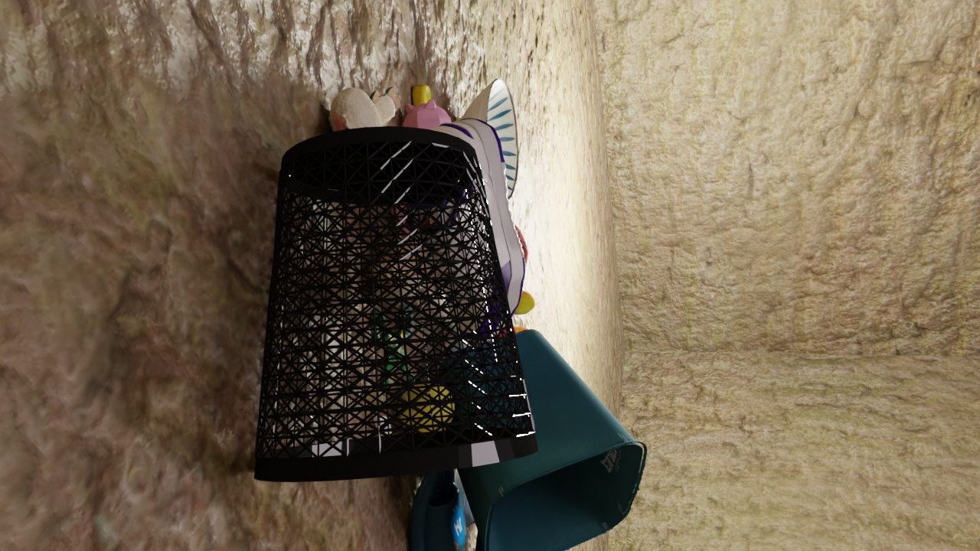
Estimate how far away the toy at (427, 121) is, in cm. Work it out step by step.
Edges: (438, 106), (398, 235)
Physical size across the line of sight ≈ 15.8 cm
Apparent size = √((438 − 398)² + (235 − 106)²) = 135 px
Focal length ≈ 700 px
Depth = focal length × physical size / apparent size = 700 × 15.8 / 135 = 81.9 cm
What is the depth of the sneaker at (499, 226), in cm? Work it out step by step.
Edges: (440, 124), (515, 308)
Physical size across the line of sight ≈ 20.8 cm
Apparent size = √((515 − 440)² + (308 − 124)²) = 199 px
Depth = focal length × physical size / apparent size = 700 × 20.8 / 199 = 73.2 cm
